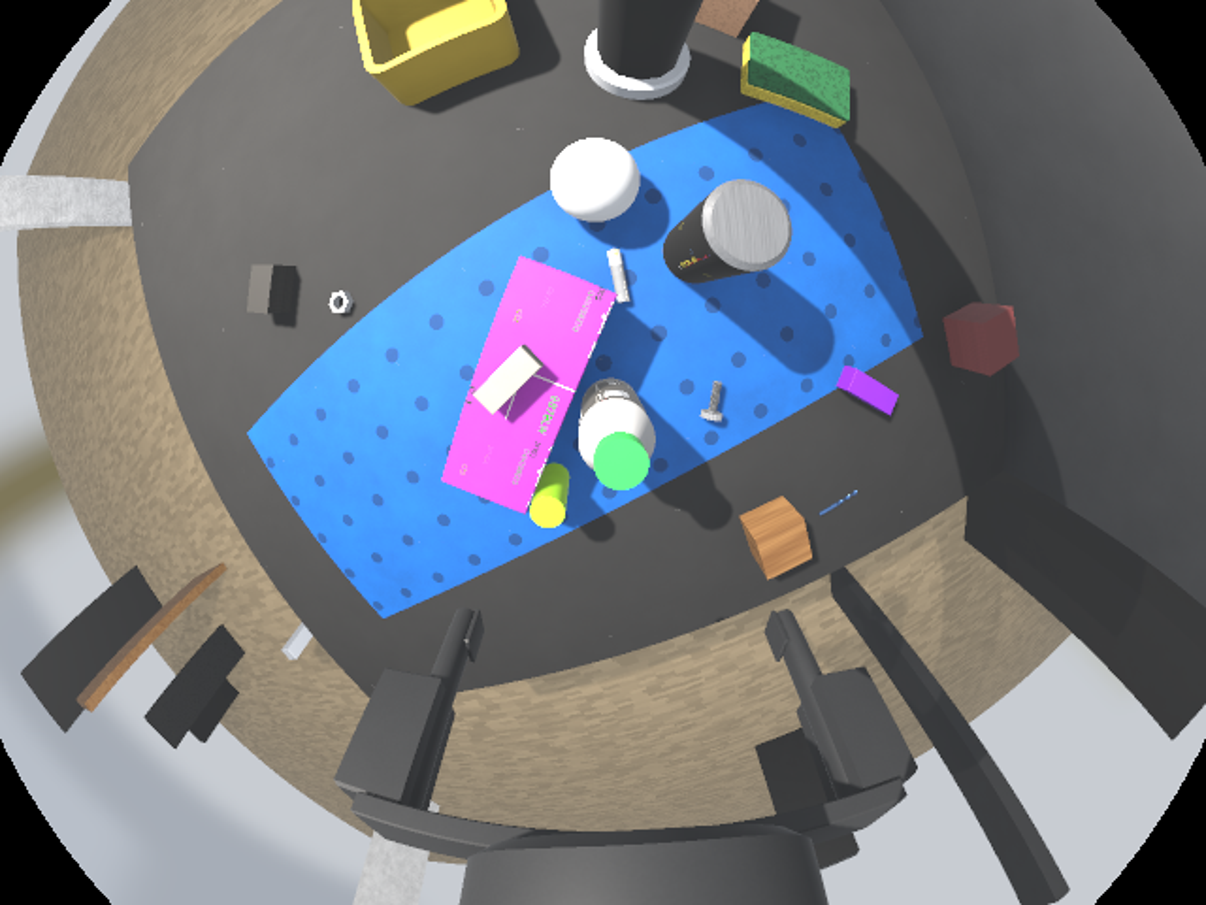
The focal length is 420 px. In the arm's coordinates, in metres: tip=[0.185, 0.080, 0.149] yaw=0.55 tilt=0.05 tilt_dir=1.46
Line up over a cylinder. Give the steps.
Cylinder: pixel (551, 496)
Going straight down, the gripper lands at: (610, 475)
Gap right in the picture ≈ -0.041 m
Gap up in the picture ≈ -0.035 m
Picture right, in the arm's axes = (cos(yaw), sin(yaw)) = (cos(0.55), sin(0.55)) = (0.853, 0.523)
Picture up, in the arm's axes = (-sin(yaw), cos(yaw)) = (-0.523, 0.853)
Move = gap right × picture right + gap up × picture up = -0.041 × (0.853, 0.523) + (-0.035) × (-0.523, 0.853) = (-0.017, -0.051) m
Target = tip + move = (0.185, 0.080) + (-0.017, -0.051) = (0.168, 0.029) m
Length of the move = √((-0.017)² + (-0.051)²) = 0.054 m
Already lined up (within 0.02 m)? 0.054 ≥ 0.02, so no
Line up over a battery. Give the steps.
Battery: pixel (619, 276)
Going straight down, the gripper lands at: (610, 475)
Gap right in the picture ≈ 0.008 m
Gap up in the picture ≈ 0.128 m
Picture right, in the arm's axes = (cos(yaw), sin(yaw)) = (cos(0.55), sin(0.55)) = (0.853, 0.523)
Picture up, in the arm's axes = (-sin(yaw), cos(yaw)) = (-0.523, 0.853)
Move = gap right × picture right + gap up × picture up = 0.008 × (0.853, 0.523) + 0.128 × (-0.523, 0.853) = (-0.060, 0.113) m
Target = tip + move = (0.185, 0.080) + (-0.060, 0.113) = (0.125, 0.193) m
Length of the move = √((-0.060)² + 0.113²) = 0.128 m
Already lined up (within 0.02 m)? 0.128 ≥ 0.02, so no
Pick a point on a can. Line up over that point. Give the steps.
Can: pixel (730, 234)
Going straight down, the gripper lands at: (610, 475)
Gap right in the picture ≈ 0.058 m
Gap up in the picture ≈ 0.144 m
Picture right, in the arm's axes = (cos(yaw), sin(yaw)) = (cos(0.55), sin(0.55)) = (0.853, 0.523)
Picture up, in the arm's axes = (-sin(yaw), cos(yaw)) = (-0.523, 0.853)
Move = gap right × picture right + gap up × picture up = 0.058 × (0.853, 0.523) + 0.144 × (-0.523, 0.853) = (-0.026, 0.153) m
Target = tip + move = (0.185, 0.080) + (-0.026, 0.153) = (0.159, 0.233) m
Length of the move = √((-0.026)² + 0.153²) = 0.155 m
Already lined up (within 0.02 m)? 0.155 ≥ 0.02, so no
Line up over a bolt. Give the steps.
Bolt: pixel (713, 406)
Going straight down, the gripper lands at: (610, 475)
Gap right in the picture ≈ 0.092 m
Gap up in the picture ≈ 0.023 m
Picture right, in the arm's axes = (cos(yaw), sin(yaw)) = (cos(0.55), sin(0.55)) = (0.853, 0.523)
Picture up, in the arm's axes = (-sin(yaw), cos(yaw)) = (-0.523, 0.853)
Move = gap right × picture right + gap up × picture up = 0.092 × (0.853, 0.523) + 0.023 × (-0.523, 0.853) = (0.066, 0.068) m
Target = tip + move = (0.185, 0.080) + (0.066, 0.068) = (0.251, 0.148) m
Length of the move = √(0.066² + 0.068²) = 0.095 m
Already lined up (within 0.02 m)? 0.095 ≥ 0.02, so no
